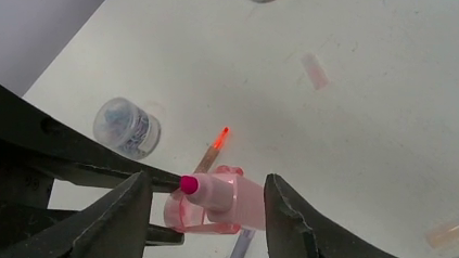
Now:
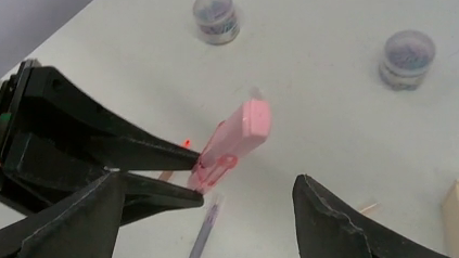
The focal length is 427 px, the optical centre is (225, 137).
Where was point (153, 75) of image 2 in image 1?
[192, 48]
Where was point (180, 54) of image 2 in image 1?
[222, 19]
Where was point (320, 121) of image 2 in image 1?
[397, 96]
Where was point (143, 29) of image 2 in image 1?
out of view
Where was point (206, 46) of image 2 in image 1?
[252, 4]
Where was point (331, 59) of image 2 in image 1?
[416, 4]
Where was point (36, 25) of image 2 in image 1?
[81, 2]
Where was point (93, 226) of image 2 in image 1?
on the gripper
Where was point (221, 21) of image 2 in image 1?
out of view
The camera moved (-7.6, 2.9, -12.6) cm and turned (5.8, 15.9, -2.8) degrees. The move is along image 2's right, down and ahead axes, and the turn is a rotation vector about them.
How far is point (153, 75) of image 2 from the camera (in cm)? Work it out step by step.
Same point in image 1: (192, 48)
Lens distortion: small
Corrected for the turn = (192, 48) rotated by (-5.8, -15.9, 2.8) degrees = (72, 84)
Shift in x = 72 - 153 = -81 px
Pixels from centre = 72 - 225 = -153 px
Depth = (focal length * move right - pixels from centre * move ahead) / shift = (427 * (-7.6) - (-153) * (-12.6)) / (-81) = (-3245.2 - 1927.8) / (-81) = -5173 / (-81) = 63.9 cm
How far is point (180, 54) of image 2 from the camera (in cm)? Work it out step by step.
Same point in image 1: (222, 19)
Lens distortion: small
Corrected for the turn = (222, 19) rotated by (-5.8, -15.9, 2.8) degrees = (107, 58)
Shift in x = 107 - 180 = -73 px
Pixels from centre = 107 - 225 = -118 px
Depth = (focal length * move right - pixels from centre * move ahead) / shift = (427 * (-7.6) - (-118) * (-12.6)) / (-73) = (-3245.2 - 1486.8) / (-73) = -4732 / (-73) = 64.8 cm
